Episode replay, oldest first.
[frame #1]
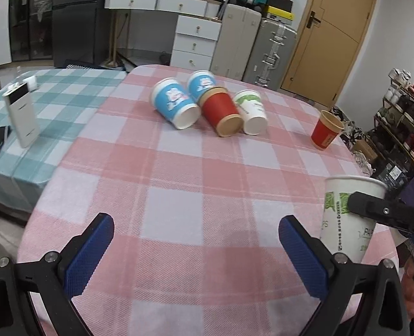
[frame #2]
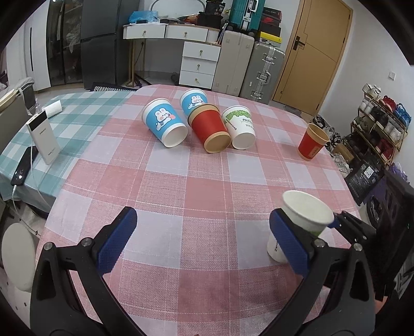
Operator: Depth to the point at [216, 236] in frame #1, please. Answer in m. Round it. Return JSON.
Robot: {"estimate_m": 0.24}
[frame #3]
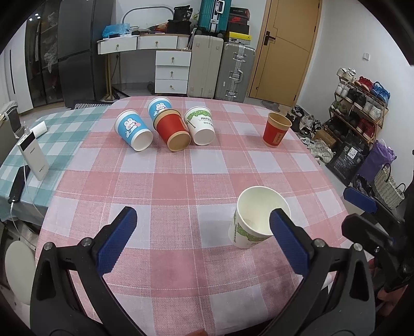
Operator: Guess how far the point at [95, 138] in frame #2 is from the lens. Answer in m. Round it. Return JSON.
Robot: {"estimate_m": 0.30}
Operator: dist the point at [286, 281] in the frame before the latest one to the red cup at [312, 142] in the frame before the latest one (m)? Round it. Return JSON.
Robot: {"estimate_m": 0.33}
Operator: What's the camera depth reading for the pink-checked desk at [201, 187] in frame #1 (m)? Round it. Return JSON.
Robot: {"estimate_m": 0.29}
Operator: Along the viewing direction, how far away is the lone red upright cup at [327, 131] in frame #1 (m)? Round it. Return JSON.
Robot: {"estimate_m": 0.42}
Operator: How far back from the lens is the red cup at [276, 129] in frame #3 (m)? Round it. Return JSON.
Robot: {"estimate_m": 0.39}
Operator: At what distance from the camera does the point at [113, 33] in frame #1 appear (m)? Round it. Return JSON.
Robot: {"estimate_m": 1.44}
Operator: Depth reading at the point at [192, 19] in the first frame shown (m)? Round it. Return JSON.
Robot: {"estimate_m": 1.27}
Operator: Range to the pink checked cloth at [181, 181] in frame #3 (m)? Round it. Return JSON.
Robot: {"estimate_m": 0.31}
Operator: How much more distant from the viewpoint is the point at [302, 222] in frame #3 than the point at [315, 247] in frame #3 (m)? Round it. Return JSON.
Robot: {"estimate_m": 0.20}
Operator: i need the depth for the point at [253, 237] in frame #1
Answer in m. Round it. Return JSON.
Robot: {"estimate_m": 0.25}
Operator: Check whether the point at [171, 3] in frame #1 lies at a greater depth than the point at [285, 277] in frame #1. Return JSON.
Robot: {"estimate": true}
